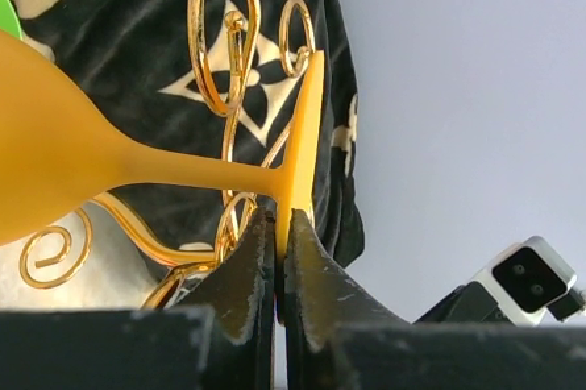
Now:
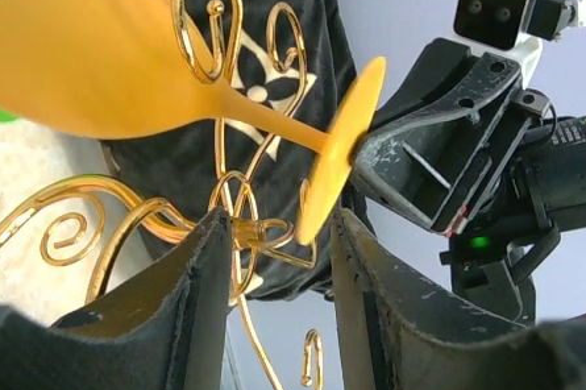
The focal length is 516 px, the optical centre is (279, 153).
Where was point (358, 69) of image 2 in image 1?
[353, 50]
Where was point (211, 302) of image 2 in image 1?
on the gripper
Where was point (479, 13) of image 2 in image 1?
moved
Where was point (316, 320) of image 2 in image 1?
hidden
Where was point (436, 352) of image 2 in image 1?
on the gripper
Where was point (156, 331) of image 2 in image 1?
on the gripper
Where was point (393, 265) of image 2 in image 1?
on the gripper
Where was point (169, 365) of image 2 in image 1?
on the gripper
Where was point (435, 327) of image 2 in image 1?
on the gripper
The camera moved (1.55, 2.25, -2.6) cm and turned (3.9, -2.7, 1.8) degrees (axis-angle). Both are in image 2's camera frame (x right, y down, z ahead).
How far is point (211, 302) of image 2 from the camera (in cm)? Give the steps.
Match in image 1: it moves with the camera, so can't triangulate
Depth by eye ≈ 10.2 cm
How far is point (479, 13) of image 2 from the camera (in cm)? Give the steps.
Match in image 1: it moved, so can't triangulate
Depth by eye ≈ 30.8 cm
